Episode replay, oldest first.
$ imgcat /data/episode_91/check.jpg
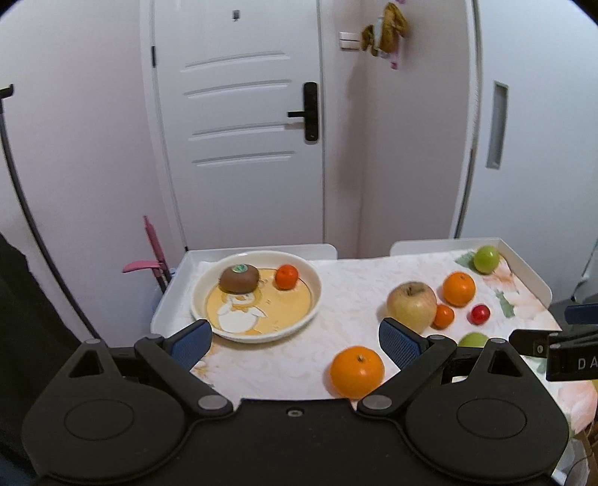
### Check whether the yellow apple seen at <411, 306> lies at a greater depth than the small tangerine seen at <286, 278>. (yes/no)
no

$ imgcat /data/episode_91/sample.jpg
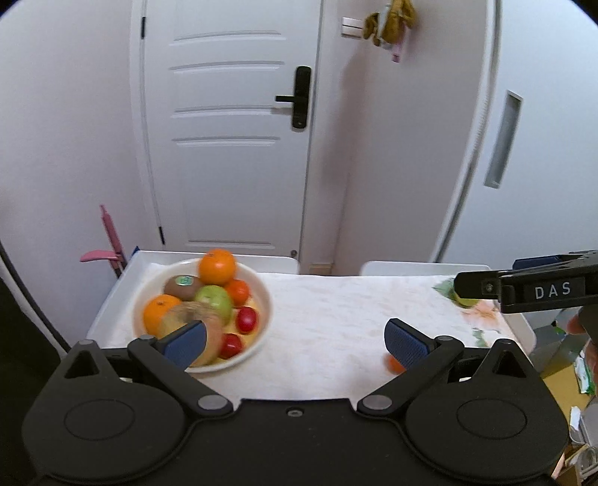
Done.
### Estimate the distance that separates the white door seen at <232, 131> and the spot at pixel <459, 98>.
0.941 m

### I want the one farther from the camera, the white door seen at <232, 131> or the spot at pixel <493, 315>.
the white door seen at <232, 131>

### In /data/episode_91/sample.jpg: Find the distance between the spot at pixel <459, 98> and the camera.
0.382 m

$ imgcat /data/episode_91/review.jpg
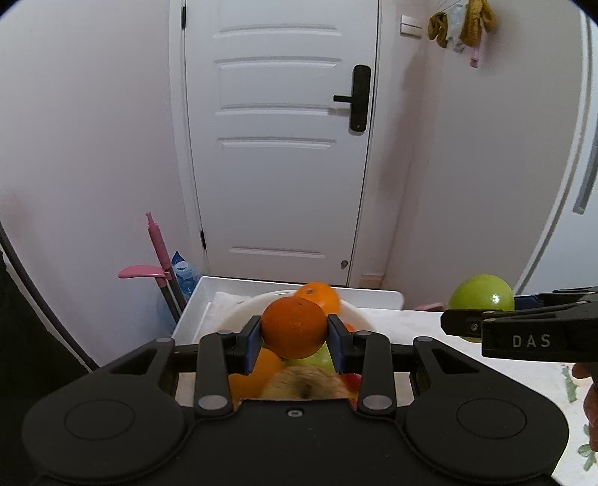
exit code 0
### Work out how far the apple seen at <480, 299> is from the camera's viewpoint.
0.159 m

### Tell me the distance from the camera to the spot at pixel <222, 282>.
0.353 m

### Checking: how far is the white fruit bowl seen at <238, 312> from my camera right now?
0.312 m

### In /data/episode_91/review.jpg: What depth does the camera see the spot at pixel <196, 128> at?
1.024 m

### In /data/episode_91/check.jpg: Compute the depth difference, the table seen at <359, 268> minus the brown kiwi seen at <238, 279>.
0.068 m

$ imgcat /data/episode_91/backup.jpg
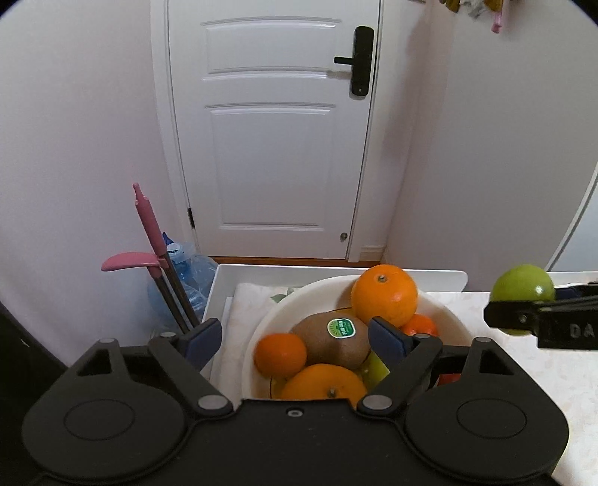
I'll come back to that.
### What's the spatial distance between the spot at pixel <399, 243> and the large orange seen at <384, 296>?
1.051 m

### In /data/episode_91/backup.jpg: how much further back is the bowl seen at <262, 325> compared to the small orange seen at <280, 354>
0.035 m

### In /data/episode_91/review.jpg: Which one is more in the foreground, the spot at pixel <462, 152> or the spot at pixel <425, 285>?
the spot at pixel <462, 152>

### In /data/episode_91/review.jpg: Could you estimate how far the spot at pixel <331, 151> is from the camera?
1.057 m

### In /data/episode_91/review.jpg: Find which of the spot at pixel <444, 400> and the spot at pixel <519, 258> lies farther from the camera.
the spot at pixel <519, 258>

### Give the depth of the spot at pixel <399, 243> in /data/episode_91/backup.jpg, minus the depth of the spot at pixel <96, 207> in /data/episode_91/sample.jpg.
0.336 m

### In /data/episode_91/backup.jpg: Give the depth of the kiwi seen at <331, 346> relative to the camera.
0.197 m

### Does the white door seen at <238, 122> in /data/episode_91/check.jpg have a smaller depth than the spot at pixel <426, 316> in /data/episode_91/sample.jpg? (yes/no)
no

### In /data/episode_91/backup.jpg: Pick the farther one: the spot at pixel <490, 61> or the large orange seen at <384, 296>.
the spot at pixel <490, 61>

